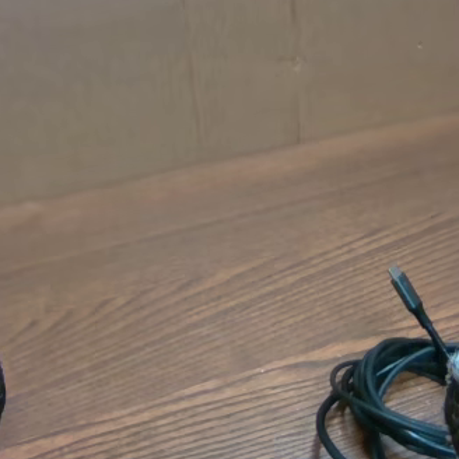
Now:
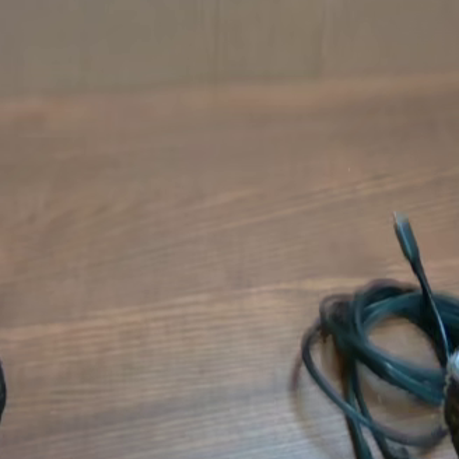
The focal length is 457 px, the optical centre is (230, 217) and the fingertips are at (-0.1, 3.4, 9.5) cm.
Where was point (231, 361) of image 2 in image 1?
[247, 451]
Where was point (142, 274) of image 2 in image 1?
[146, 369]
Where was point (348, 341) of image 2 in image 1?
[364, 410]
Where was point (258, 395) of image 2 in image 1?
out of view
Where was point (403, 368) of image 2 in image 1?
[429, 435]
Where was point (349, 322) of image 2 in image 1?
[361, 388]
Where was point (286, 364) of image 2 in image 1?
[305, 446]
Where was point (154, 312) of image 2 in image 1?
[162, 408]
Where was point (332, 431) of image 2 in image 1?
out of view
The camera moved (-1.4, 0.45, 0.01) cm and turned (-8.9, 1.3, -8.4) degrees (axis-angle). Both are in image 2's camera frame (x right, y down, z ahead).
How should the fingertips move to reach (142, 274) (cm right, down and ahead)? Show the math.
In image 1: (146, 369)
Lens distortion: small
Without the rotation = (146, 369) rotated by (8.9, -1.3, 8.4) degrees = (123, 280)
Shift in x = 123 - 142 = -19 px
Pixels from centre = 123 - 230 = -107 px
Depth = (focal length * move right - pixels from centre * move ahead) / shift = (457 * (-1.4) - (-107) * 0.01) / (-19) = (-639.8 - (-1.07)) / (-19) = -638.73 / (-19) = 33.6 cm
Right of the camera = (x - centre x) * depth / focal length = (142 - 230) * 33.6 / 457 = -6.5 cm
Down from the camera = (y - centre y) * depth / focal length = (274 - 217) * 33.6 / 457 = 4.2 cm
Offset = (right, down, depth) - fingertips = (-6.5, 4.2, 33.6) - (-0.1, 3.4, 9.5) = (-6.4, 0.8, 24.1) cm
Between the fingers? no
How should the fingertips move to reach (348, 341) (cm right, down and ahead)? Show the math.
In image 1: (364, 410)
Lens distortion: small
Without the rotation = (364, 410) rotated by (8.9, -1.3, 8.4) degrees = (323, 346)
Shift in x = 323 - 348 = -25 px
Pixels from centre = 323 - 230 = 93 px
Depth = (focal length * move right - pixels from centre * move ahead) / shift = (457 * (-1.4) - 93 * 0.01) / (-25) = (-639.8 - 0.93) / (-25) = -640.73 / (-25) = 25.6 cm
Right of the camera = (x - centre x) * depth / focal length = (348 - 230) * 25.6 / 457 = 6.6 cm
Down from the camera = (y - centre y) * depth / focal length = (341 - 217) * 25.6 / 457 = 6.9 cm
Offset = (right, down, depth) - fingertips = (6.6, 6.9, 25.6) - (-0.1, 3.4, 9.5) = (6.7, 3.5, 16.1) cm
Between the fingers? no
